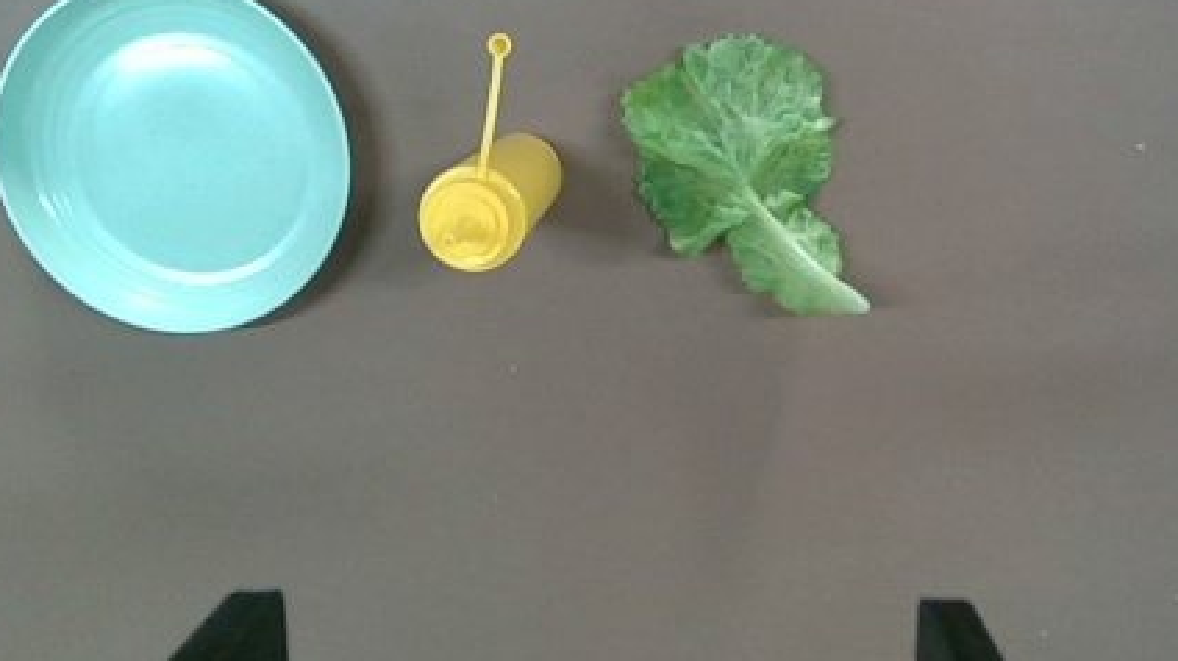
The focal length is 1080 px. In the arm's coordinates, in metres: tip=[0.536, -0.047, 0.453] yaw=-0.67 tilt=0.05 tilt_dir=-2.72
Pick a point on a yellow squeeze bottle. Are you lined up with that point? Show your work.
Yellow squeeze bottle: at (487, 201)
Going straight down, the gripper lands at: (672, 211)
Gap right in the image: about -0.077 m
Gap up in the image: about 0.026 m
Image right, in the arm's axes = (cos(yaw), sin(yaw)) = (cos(-0.67), sin(-0.67)) = (0.784, -0.621)
Image up, in the arm's axes = (-sin(yaw), cos(yaw)) = (0.621, 0.784)
Move = gap right * image right + gap up * image up = -0.077 * (0.784, -0.621) + 0.026 * (0.621, 0.784) = (-0.044, 0.068) m
Goal = tip + move = (0.536, -0.047) + (-0.044, 0.068) = (0.492, 0.021) m
Distance to move = sqrt((-0.044)^2 + 0.068^2) = 0.081 m
Lined up (within 0.02 m)? 0.081 >= 0.02, so no
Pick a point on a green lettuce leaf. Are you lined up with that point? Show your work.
Green lettuce leaf: at (726, 123)
Going straight down, the gripper lands at: (672, 211)
Gap right in the image: about 0.029 m
Gap up in the image: about 0.050 m
Image right, in the arm's axes = (cos(yaw), sin(yaw)) = (cos(-0.67), sin(-0.67)) = (0.784, -0.621)
Image up, in the arm's axes = (-sin(yaw), cos(yaw)) = (0.621, 0.784)
Move = gap right * image right + gap up * image up = 0.029 * (0.784, -0.621) + 0.050 * (0.621, 0.784) = (0.054, 0.021) m
Goal = tip + move = (0.536, -0.047) + (0.054, 0.021) = (0.590, -0.026) m
Distance to move = sqrt(0.054^2 + 0.021^2) = 0.058 m
Lined up (within 0.02 m)? 0.058 >= 0.02, so no
